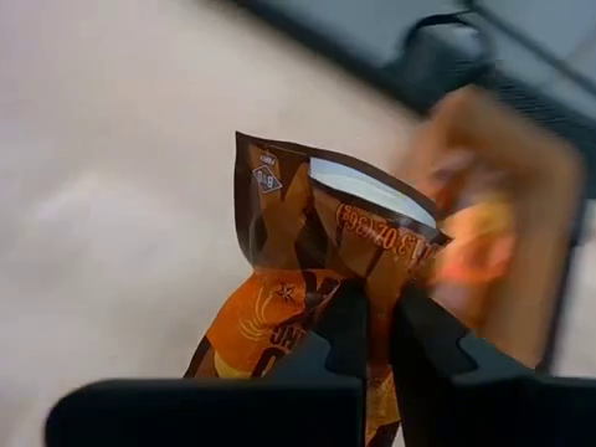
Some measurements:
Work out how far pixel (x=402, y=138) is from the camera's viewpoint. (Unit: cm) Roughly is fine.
about 35 centimetres
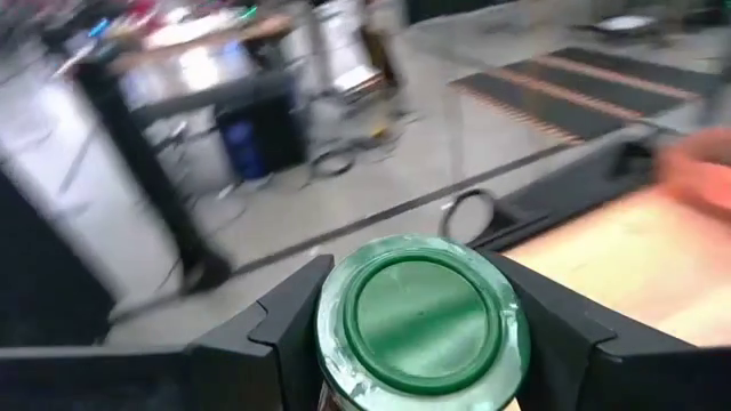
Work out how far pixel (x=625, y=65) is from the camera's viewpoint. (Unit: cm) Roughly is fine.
about 317 centimetres
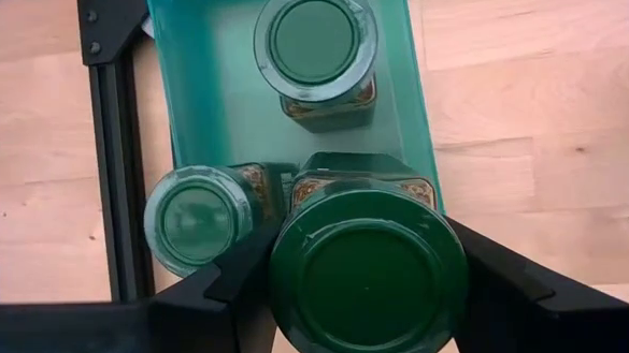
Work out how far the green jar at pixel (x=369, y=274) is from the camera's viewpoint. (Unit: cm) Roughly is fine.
about 8 centimetres
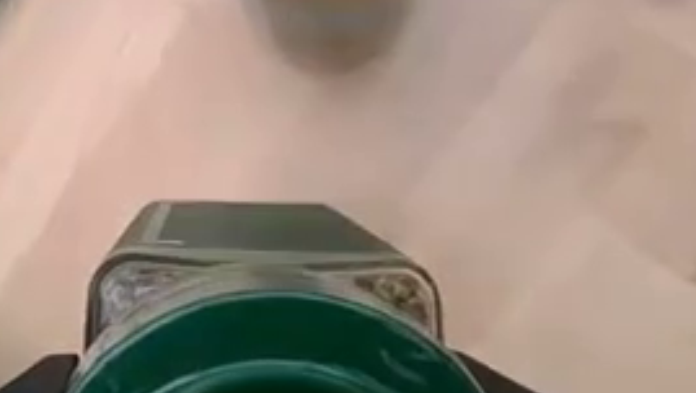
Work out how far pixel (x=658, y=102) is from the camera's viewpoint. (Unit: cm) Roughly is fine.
about 30 centimetres
